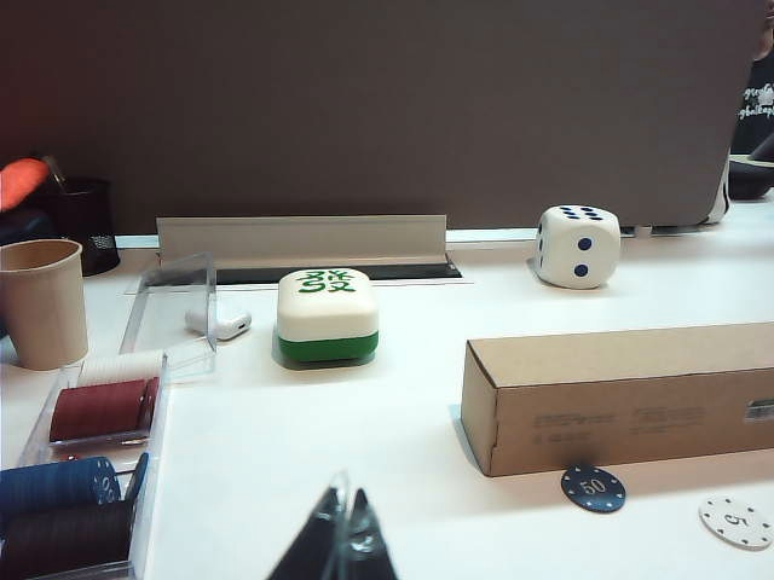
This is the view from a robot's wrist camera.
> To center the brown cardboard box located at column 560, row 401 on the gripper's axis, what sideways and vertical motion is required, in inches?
The alignment correction needed for the brown cardboard box located at column 560, row 401 in the tool frame is 4.3 inches right and 5.7 inches down.
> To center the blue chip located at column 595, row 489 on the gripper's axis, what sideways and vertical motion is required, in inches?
The sideways and vertical offset from the gripper's axis to the blue chip located at column 595, row 489 is 5.2 inches right and 7.7 inches down.
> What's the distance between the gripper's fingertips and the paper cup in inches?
Straight-line range from the fingertips to the paper cup: 16.9 inches.
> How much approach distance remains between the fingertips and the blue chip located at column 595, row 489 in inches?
The forward offset of the blue chip located at column 595, row 489 from the gripper's fingertips along the tool axis is 7.0 inches.
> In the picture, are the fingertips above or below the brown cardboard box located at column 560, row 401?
The fingertips appear below the brown cardboard box located at column 560, row 401 in the picture.
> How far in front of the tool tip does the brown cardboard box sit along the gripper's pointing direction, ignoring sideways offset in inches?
Counting only the direction the gripper points, the brown cardboard box is ahead of the jaw tips by 7.9 inches.
